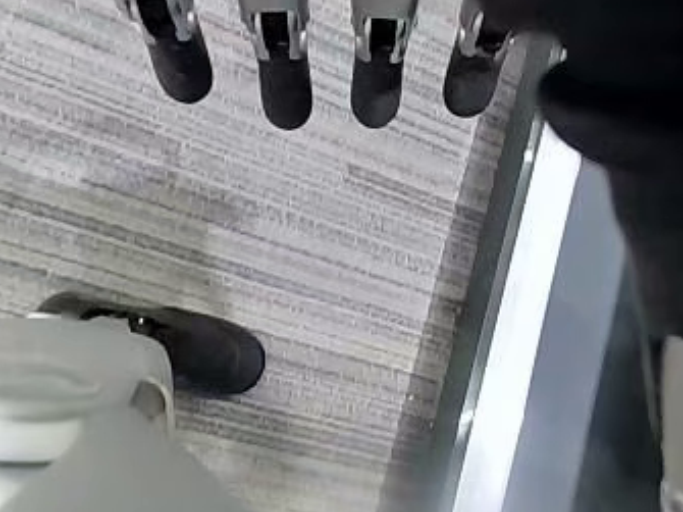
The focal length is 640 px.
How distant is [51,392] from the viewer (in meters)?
0.181

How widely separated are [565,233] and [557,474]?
177 millimetres

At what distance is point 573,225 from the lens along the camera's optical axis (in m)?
0.485

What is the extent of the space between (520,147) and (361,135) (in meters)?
0.142

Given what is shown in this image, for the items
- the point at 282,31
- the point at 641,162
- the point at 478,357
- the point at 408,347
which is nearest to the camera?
the point at 641,162

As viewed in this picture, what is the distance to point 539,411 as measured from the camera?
463 millimetres

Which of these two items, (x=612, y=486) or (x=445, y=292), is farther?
(x=445, y=292)

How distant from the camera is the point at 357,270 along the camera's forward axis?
0.555 meters

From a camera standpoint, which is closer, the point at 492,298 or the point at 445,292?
the point at 492,298

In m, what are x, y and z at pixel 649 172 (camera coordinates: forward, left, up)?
(0.059, -0.029, 0.008)

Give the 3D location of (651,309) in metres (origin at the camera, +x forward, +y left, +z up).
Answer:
(0.066, -0.032, -0.005)

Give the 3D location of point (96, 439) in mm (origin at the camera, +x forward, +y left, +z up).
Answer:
(158, 59, -44)

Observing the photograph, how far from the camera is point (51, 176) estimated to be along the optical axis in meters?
0.488

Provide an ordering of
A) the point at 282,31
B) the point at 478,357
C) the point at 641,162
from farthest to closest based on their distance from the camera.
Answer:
1. the point at 478,357
2. the point at 282,31
3. the point at 641,162

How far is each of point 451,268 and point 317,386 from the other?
0.531 feet

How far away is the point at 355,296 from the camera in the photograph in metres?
0.553

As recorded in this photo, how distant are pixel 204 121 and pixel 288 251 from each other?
0.127m

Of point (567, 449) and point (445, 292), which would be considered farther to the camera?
point (445, 292)

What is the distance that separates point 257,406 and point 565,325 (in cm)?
25.1

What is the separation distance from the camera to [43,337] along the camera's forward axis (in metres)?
0.245

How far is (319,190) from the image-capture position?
546 mm

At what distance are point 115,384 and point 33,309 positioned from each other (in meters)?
0.310

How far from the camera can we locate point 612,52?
0.059m
